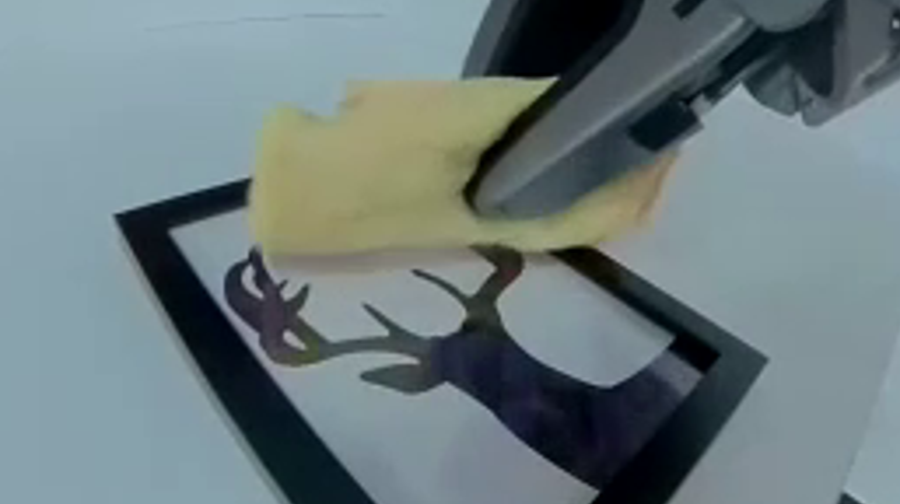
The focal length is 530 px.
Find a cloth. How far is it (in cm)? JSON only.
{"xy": [362, 176], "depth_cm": 15.0}
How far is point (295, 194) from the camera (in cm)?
14.5
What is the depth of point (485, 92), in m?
0.155
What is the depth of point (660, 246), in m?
0.251
